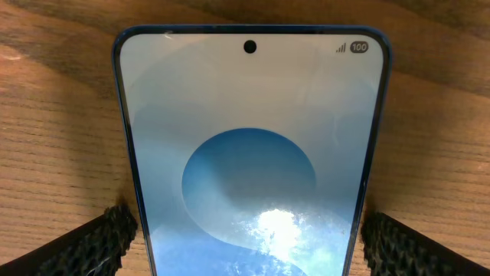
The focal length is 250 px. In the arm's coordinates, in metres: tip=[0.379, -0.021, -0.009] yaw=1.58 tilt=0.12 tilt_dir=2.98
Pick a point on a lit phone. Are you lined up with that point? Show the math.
Lit phone: pixel (249, 153)
Going straight down, the gripper lands at: (244, 226)
Error right in the picture ≈ 0.001 m
Error up in the picture ≈ 0.034 m
Picture right, in the arm's axes = (cos(yaw), sin(yaw)) = (cos(1.58), sin(1.58)) = (-0.009, 1.000)
Picture up, in the arm's axes = (-sin(yaw), cos(yaw)) = (-1.000, -0.009)
Move = error right · picture right + error up · picture up = 0.001 · (-0.009, 1.000) + 0.034 · (-1.000, -0.009) = (-0.034, 0.001) m
Target = tip + move = (0.379, -0.021) + (-0.034, 0.001) = (0.345, -0.020) m
Length of the move = √((-0.034)² + 0.001²) = 0.034 m
Lined up (within 0.02 m)? 0.034 ≥ 0.02, so no
